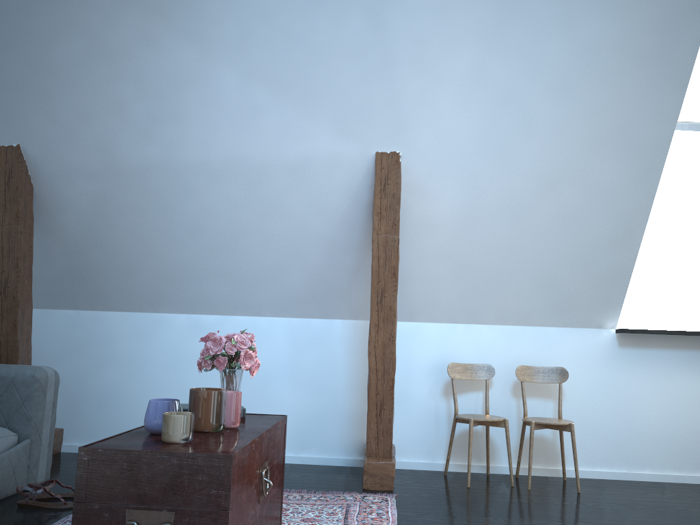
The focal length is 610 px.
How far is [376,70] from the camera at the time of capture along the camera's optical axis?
3.17 metres

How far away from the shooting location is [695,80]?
397 centimetres

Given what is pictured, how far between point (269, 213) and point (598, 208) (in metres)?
1.93

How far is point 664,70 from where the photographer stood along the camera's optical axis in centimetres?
307

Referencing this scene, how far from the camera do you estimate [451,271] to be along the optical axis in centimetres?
381

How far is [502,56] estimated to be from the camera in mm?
3087

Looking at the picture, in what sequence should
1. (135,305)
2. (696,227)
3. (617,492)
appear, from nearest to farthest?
(617,492), (135,305), (696,227)

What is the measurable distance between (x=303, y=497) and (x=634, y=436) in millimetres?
2199

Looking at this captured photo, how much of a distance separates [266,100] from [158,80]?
1.94 feet

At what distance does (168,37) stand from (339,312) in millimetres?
1960

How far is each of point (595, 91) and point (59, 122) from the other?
2.94 meters

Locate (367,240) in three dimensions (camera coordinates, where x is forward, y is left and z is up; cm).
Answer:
(374, -11, 13)

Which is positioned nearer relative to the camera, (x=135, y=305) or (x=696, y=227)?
(x=135, y=305)

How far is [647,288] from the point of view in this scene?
18.8 meters

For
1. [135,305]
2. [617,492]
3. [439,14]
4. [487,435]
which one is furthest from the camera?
[135,305]

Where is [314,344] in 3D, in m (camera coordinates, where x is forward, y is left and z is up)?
(4.07, 0.24, -0.55)

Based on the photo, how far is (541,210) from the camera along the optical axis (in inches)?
140

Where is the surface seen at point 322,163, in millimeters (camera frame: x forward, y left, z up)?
(3474, 155, 566)

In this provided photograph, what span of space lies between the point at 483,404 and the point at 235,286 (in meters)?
1.80

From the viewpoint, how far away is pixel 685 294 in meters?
18.4

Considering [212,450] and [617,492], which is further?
[617,492]

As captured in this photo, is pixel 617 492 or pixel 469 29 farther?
pixel 617 492

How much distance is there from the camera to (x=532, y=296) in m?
3.88
